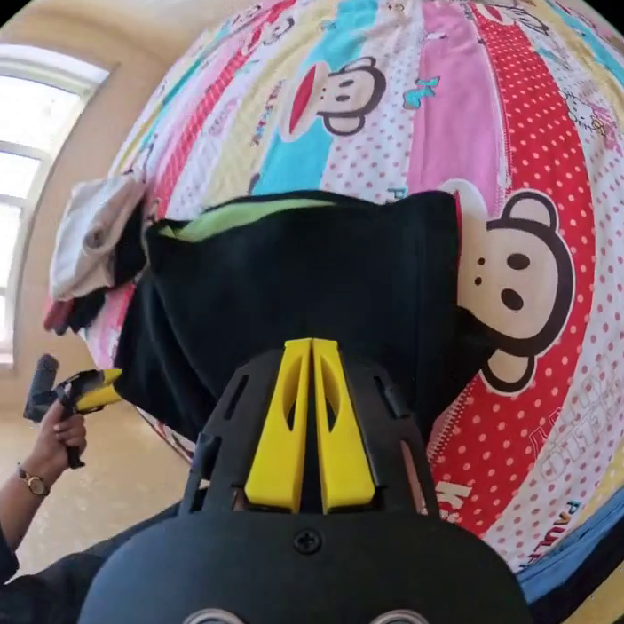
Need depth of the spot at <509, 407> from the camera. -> ~0.195 metres
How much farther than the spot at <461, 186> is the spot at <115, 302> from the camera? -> ~0.330 metres
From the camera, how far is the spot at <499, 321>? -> ~0.214 metres
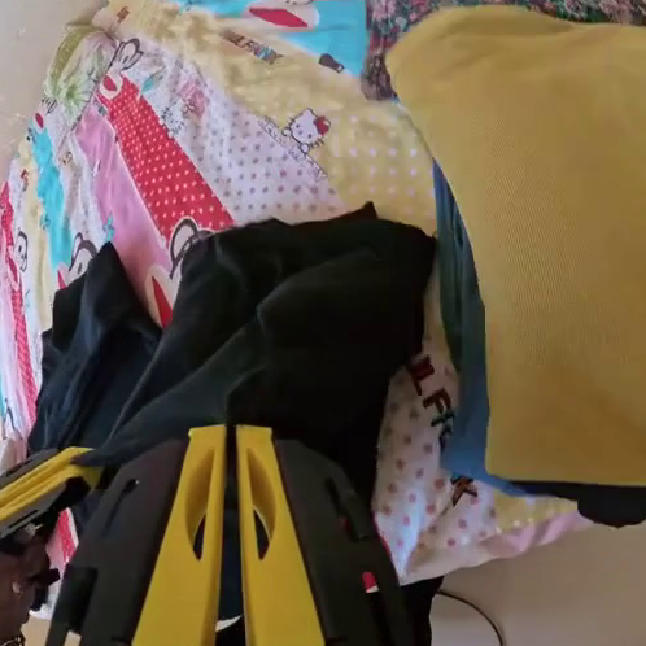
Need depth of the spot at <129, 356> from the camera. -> ~0.543 metres
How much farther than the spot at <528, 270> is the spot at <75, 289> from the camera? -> ~0.444 metres
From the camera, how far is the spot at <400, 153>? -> ~0.389 metres
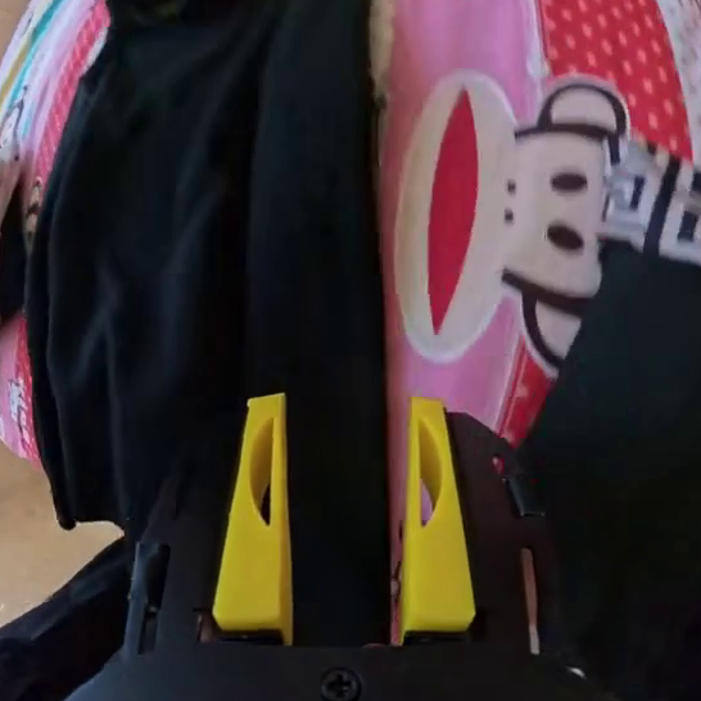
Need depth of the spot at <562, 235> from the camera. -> ~0.219 metres
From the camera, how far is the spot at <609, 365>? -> ~0.179 metres
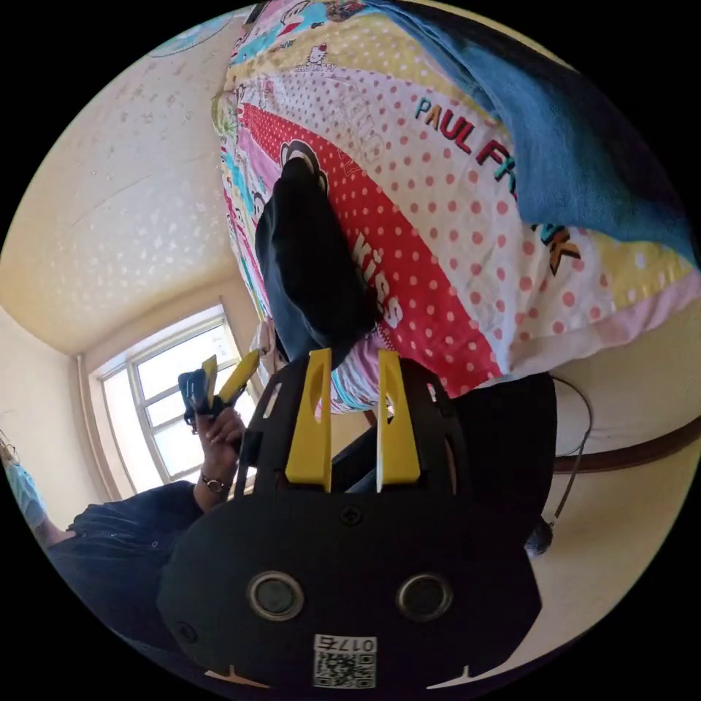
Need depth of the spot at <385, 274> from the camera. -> ~0.241 metres
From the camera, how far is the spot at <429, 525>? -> ~0.041 metres
